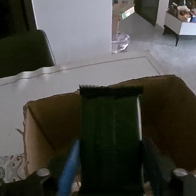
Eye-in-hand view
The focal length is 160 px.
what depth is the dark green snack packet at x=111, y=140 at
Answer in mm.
About 115 mm.
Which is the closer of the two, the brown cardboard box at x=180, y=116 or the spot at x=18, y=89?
The brown cardboard box at x=180, y=116.
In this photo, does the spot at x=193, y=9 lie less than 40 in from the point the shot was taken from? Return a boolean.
False
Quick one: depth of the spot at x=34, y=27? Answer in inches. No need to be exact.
About 43 in.
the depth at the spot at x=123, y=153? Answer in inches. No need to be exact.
About 4 in.
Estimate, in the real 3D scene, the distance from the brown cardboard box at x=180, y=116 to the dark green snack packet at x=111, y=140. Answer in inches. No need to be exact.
About 7 in.
